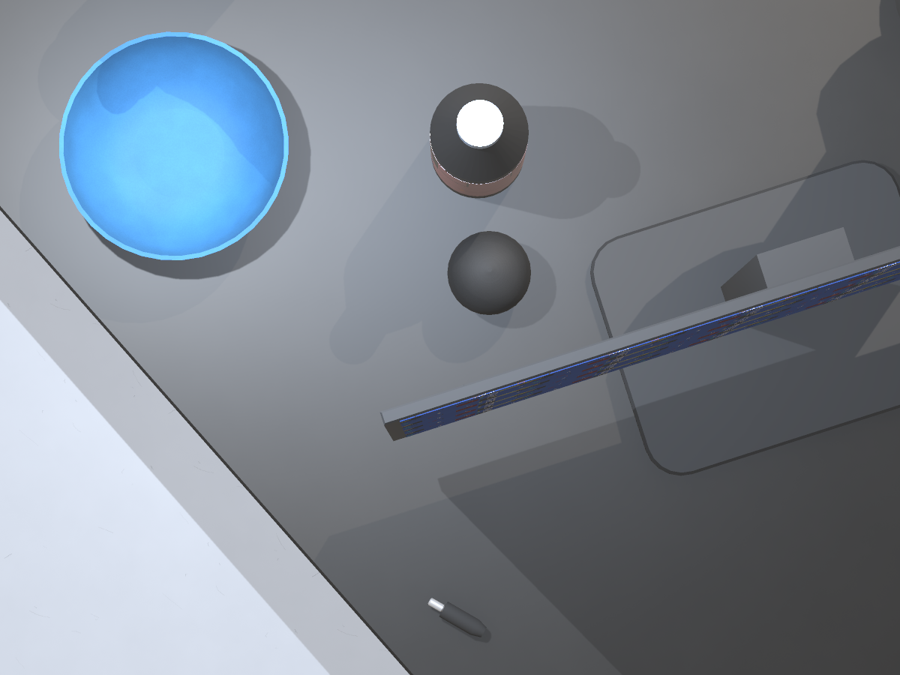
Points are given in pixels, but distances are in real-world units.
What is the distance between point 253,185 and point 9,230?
71.7 centimetres

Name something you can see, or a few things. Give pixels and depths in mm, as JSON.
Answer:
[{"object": "monitor", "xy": [748, 366], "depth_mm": 2310}, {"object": "bottle", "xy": [478, 140], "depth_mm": 2167}]

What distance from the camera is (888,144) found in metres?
2.329

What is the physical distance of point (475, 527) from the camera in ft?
7.592

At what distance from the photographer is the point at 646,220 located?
7.632ft

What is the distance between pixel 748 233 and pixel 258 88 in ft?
1.142

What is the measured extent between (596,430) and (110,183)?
37.2 centimetres

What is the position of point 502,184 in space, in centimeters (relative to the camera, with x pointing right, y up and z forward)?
(3.5, 10.2, 227.6)

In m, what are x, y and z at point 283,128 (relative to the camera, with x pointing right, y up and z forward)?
(-0.112, 0.140, 2.280)

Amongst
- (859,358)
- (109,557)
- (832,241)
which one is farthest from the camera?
(109,557)

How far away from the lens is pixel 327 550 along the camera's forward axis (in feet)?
7.589

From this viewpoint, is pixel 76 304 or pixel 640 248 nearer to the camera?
pixel 640 248

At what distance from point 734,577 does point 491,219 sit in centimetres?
29.6

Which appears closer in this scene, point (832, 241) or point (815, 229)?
point (832, 241)

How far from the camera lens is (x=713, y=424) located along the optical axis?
230.8 centimetres

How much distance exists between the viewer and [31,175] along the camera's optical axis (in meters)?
2.328

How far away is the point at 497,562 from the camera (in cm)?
231.3

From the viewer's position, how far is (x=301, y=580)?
2963mm
